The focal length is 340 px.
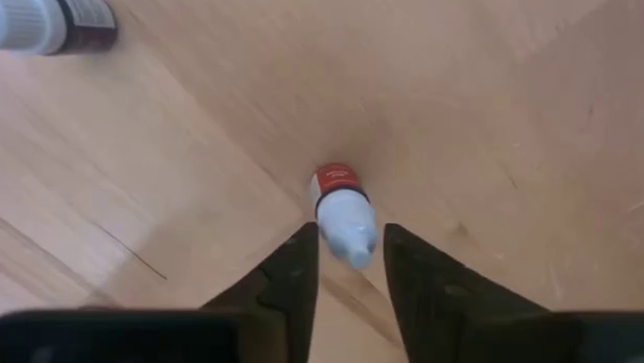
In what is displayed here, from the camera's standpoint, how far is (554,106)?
0.12m

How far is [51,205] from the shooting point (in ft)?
0.45

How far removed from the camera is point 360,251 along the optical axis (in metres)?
0.10

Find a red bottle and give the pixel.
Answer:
(342, 210)

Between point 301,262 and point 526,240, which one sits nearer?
point 301,262

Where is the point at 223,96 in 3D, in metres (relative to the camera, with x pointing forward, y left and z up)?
(0.122, 0.035, 0.030)

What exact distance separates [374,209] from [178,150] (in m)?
0.08

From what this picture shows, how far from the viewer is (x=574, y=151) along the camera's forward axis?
0.13 meters

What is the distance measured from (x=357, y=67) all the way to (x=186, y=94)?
0.06 m

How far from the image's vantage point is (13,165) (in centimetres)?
13.2

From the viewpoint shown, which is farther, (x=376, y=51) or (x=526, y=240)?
(x=526, y=240)

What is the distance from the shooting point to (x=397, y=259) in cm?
9.6

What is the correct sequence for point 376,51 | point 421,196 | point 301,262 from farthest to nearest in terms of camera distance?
point 421,196, point 376,51, point 301,262

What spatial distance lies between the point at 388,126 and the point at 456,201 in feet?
0.14

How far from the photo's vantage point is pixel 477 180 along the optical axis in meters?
0.14

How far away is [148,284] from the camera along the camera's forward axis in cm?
15.4

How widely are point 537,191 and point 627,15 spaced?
67 mm

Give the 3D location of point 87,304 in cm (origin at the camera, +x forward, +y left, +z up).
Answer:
(15.9, 10.9, -5.8)
